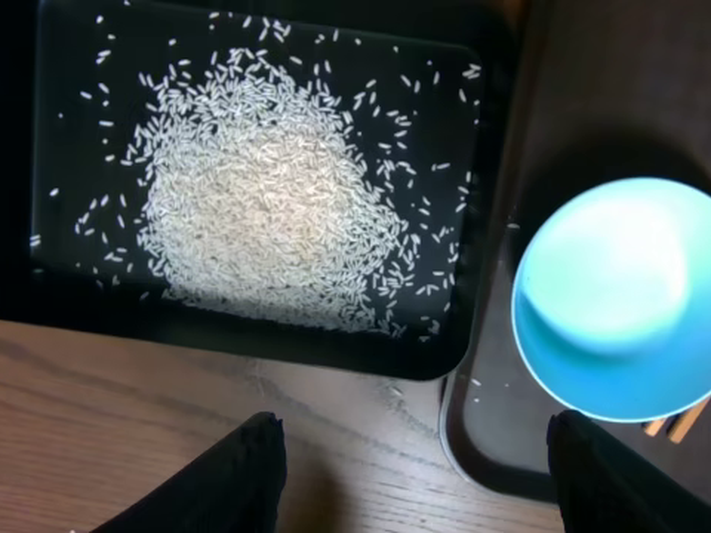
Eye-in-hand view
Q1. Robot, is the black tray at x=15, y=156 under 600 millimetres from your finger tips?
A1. Yep

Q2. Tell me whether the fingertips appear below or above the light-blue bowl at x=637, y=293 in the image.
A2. Below

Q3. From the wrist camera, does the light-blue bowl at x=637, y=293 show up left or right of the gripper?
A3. Right

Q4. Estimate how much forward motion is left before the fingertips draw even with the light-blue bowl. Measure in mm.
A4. 169 millimetres

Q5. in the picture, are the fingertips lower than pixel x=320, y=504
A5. Nope

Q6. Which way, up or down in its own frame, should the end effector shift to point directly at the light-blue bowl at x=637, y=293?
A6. Down

